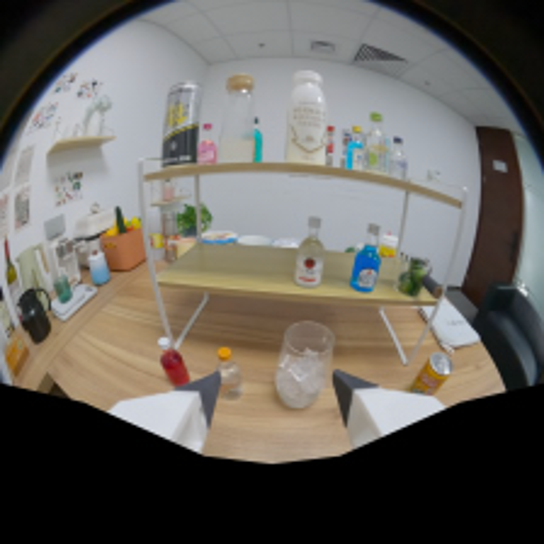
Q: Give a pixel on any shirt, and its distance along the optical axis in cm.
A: This photo doesn't show any shirt.
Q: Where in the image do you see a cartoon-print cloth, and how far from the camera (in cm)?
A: I can't find the cartoon-print cloth in this picture.
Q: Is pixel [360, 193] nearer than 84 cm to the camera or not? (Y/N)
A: N
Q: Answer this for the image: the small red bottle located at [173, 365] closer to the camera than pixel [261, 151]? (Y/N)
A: Y
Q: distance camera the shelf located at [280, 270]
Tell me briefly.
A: 35.5 cm, roughly.
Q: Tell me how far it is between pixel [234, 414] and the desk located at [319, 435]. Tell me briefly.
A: About 13.1 cm.
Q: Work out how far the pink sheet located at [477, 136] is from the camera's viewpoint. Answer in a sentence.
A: I can't find the pink sheet in this picture.
